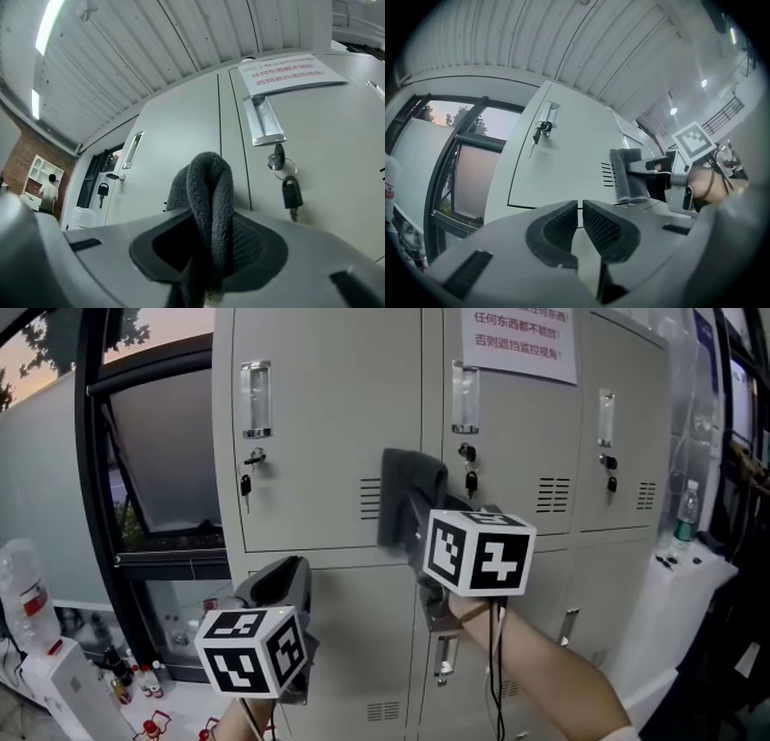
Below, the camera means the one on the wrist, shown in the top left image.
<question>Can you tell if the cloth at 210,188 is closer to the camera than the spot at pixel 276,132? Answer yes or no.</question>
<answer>yes</answer>
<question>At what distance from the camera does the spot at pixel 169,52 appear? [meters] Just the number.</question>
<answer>1.028</answer>
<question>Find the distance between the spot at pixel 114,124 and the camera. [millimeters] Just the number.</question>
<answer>1949</answer>
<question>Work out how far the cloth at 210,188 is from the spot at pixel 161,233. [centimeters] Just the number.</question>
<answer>4.9</answer>
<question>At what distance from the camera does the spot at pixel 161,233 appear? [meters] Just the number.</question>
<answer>0.063</answer>
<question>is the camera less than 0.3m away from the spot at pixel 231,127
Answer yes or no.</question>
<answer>yes</answer>
